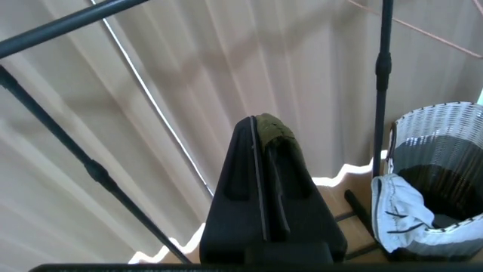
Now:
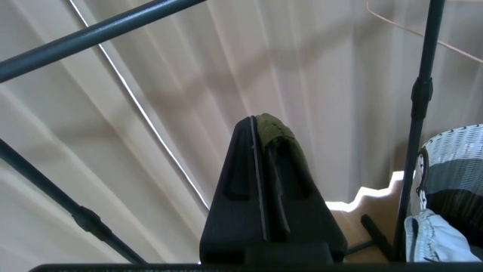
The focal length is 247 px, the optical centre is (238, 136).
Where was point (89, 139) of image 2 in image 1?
[95, 110]
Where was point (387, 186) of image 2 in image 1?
[368, 163]
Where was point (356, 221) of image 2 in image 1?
[340, 195]
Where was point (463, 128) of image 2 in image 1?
[432, 106]
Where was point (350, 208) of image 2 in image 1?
[334, 184]
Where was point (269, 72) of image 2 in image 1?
[257, 52]
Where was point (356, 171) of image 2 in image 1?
[339, 149]
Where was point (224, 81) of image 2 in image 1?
[217, 60]
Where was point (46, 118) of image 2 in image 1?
[58, 89]
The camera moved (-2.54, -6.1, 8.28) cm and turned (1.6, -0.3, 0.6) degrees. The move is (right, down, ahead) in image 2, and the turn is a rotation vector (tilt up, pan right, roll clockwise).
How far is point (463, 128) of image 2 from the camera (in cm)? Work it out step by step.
Match in image 1: (432, 106)
Lens distortion: small
Without the rotation = (432, 106) rotated by (-1.6, 0.3, -0.6) degrees = (433, 111)
Disparity in x = 433 − 463 = -30 px
Pixels from centre = 433 − 238 = 195 px
Depth = (focal length × move right − pixels from centre × move ahead) ÷ disparity = (247 × (-2.54) − 195 × 8.28) ÷ (-30) = (-627.38 − 1614.6) ÷ (-30) = -2241.98 ÷ (-30) = 74.7 cm
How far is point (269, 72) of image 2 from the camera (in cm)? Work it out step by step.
Match in image 1: (257, 52)
Lens distortion: small
Without the rotation = (257, 52) rotated by (-1.6, 0.3, -0.6) degrees = (257, 59)
Disparity in y = 59 − 72 = -13 px
Pixels from centre = 59 − 136 = -77 px
Depth = (focal length × move down − pixels from centre × move ahead) ÷ disparity = (247 × (-6.1) − (-77) × 8.28) ÷ (-13) = (-1506.7 − (-637.56)) ÷ (-13) = -869.14 ÷ (-13) = 66.9 cm
